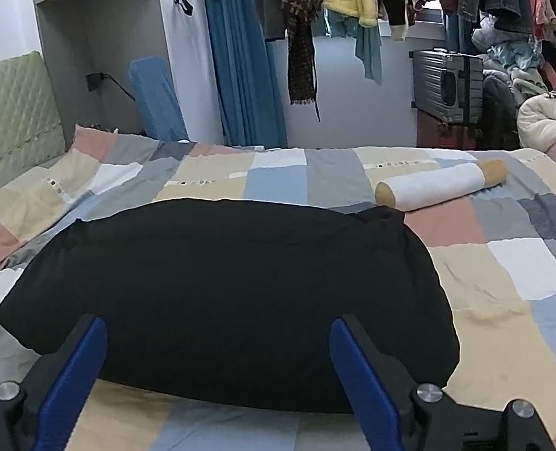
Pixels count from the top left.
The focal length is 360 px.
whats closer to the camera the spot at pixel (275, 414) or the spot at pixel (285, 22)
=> spot at pixel (275, 414)
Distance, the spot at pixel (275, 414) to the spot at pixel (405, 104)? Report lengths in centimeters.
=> 248.4
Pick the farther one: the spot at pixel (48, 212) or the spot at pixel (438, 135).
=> spot at pixel (438, 135)
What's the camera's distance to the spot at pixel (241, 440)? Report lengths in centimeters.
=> 34.7
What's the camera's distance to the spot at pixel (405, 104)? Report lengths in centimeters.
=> 240.3
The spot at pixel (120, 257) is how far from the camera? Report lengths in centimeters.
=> 39.5
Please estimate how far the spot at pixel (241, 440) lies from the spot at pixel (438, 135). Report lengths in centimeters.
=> 207.8
